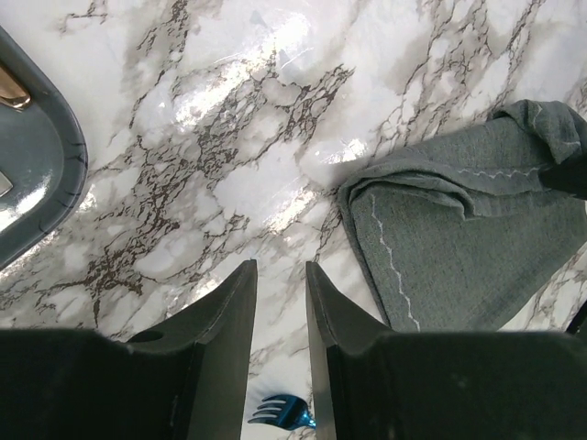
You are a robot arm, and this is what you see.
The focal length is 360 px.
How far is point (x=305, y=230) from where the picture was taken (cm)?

24.2cm

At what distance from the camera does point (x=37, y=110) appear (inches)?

6.5in

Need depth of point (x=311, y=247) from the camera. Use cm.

24.5cm

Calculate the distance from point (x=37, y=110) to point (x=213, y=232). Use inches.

4.1in

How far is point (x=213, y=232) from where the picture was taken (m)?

0.215m

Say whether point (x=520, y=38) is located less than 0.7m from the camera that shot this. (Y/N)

Y

